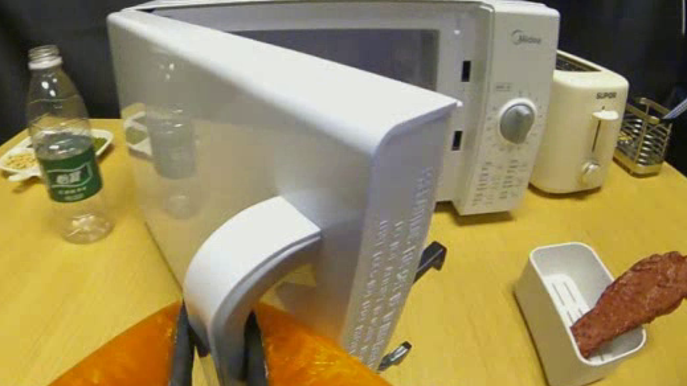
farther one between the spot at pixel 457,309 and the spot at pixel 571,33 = The spot at pixel 571,33
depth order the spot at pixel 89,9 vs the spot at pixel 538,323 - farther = The spot at pixel 89,9
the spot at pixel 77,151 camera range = 322 mm
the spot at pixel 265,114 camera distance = 121 mm
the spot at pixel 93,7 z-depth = 599 mm
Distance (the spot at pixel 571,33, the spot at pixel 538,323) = 760 mm
